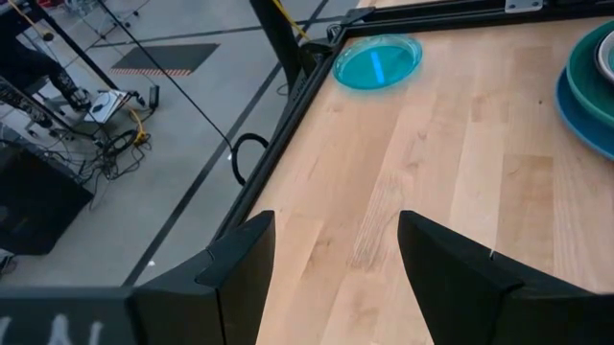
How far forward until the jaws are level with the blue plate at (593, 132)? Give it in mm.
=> 232 mm
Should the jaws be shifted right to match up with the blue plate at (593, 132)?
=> yep
